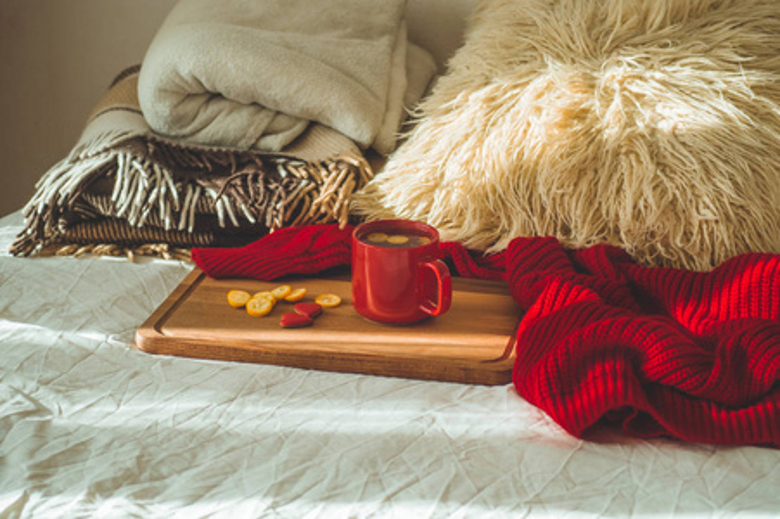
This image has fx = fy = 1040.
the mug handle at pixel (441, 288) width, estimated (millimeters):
26
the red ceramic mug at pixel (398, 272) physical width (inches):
3.7
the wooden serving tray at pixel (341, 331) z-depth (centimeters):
101.2
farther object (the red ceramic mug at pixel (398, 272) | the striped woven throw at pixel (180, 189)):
striped woven throw
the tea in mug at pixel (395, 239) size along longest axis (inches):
2.7
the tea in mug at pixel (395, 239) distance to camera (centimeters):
103.4
